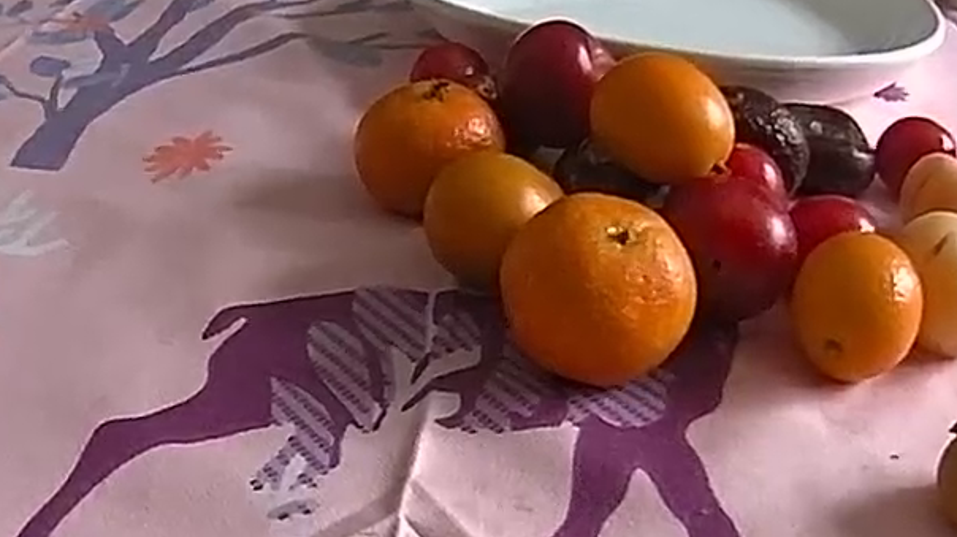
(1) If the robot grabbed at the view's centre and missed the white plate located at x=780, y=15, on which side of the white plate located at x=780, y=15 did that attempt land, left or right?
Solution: left
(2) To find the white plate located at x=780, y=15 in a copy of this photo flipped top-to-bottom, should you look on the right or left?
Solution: right
